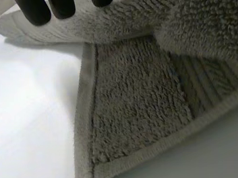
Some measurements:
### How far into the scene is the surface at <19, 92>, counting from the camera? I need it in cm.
25.1 cm

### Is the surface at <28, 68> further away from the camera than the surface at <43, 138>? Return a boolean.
true

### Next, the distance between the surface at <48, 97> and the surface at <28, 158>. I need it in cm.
5.3 cm

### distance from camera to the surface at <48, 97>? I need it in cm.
21.8 cm

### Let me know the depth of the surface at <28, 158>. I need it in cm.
18.3 cm

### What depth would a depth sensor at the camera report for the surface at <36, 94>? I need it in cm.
23.1 cm

